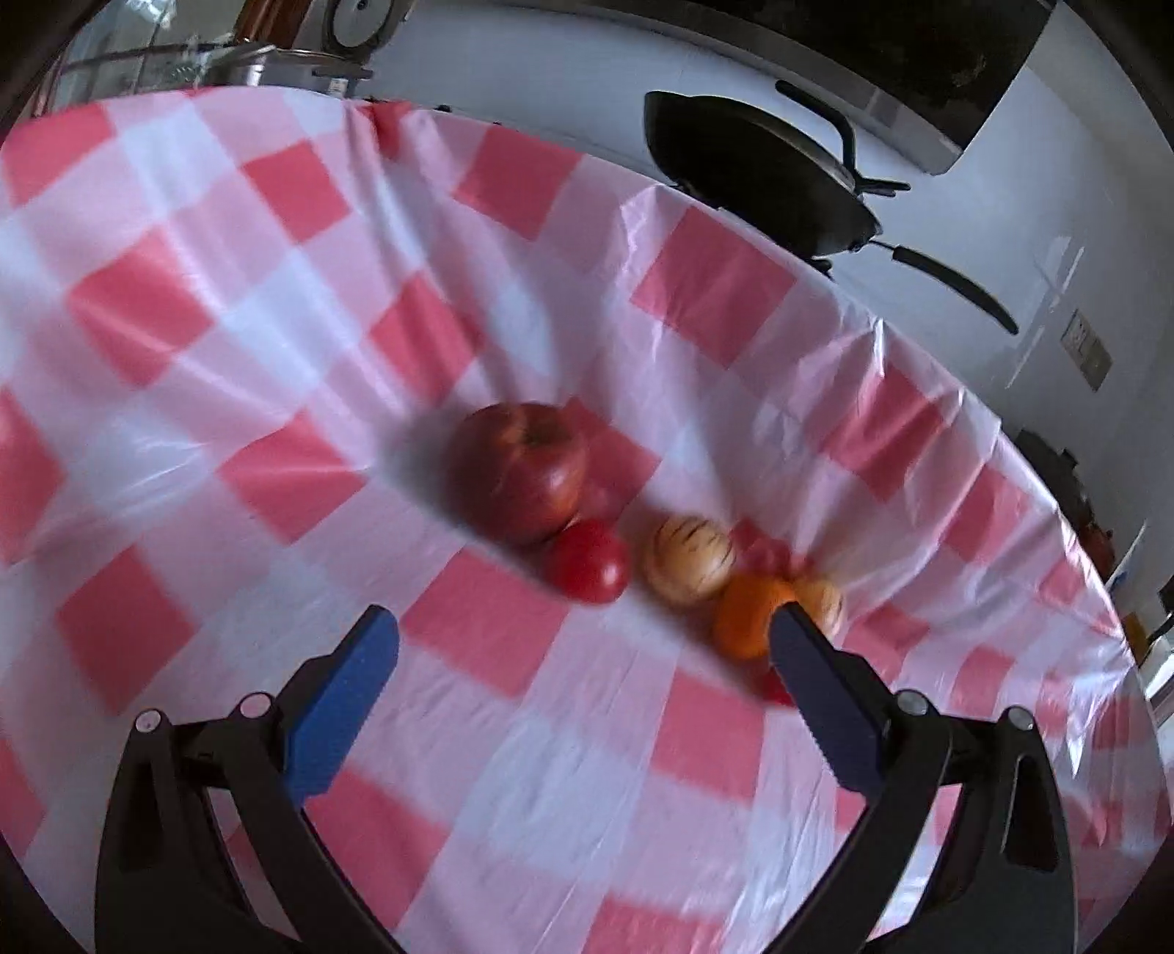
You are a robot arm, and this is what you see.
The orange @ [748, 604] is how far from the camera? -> Around 19.6 cm.
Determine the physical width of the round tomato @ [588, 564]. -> Around 3.6 cm.
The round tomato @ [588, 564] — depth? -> Around 18.7 cm.
